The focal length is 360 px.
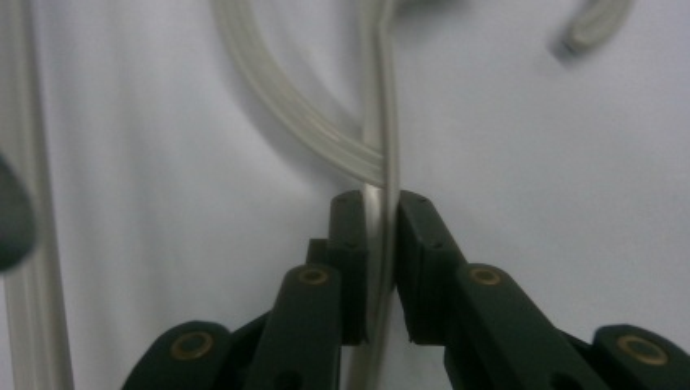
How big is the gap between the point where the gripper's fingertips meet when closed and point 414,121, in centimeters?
3.4

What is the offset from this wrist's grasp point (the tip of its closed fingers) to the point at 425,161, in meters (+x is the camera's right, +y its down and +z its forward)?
(0.018, -0.017, 0.003)

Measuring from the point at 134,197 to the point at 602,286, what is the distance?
15.3 cm

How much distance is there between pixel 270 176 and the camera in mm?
103

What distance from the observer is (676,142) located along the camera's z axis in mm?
117

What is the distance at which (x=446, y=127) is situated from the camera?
117 millimetres

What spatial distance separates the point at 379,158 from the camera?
9.0 centimetres

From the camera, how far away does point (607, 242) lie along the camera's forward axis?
0.114m

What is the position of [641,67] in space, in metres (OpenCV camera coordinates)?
(0.101, -0.043, 0.119)

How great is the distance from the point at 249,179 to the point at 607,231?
0.117 metres

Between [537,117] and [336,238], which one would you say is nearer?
[336,238]

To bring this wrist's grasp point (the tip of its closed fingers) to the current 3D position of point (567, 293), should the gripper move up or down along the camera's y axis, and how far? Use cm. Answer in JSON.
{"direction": "down", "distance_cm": 2.5}

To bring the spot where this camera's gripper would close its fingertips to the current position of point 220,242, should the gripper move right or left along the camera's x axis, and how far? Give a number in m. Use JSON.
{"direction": "left", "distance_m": 0.048}

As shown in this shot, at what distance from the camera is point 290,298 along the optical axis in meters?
0.062

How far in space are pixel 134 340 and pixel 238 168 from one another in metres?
0.063

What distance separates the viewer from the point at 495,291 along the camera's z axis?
62mm

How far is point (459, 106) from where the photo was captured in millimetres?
117

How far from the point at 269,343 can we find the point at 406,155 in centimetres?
7.9

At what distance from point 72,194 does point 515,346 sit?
0.413ft

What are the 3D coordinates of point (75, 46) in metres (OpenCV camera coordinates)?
(-0.090, -0.050, 0.118)

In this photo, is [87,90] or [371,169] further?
[87,90]

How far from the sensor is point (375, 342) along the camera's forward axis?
0.293 ft

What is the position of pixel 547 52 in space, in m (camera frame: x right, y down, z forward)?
(0.069, -0.048, 0.119)

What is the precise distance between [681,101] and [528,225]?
0.067m
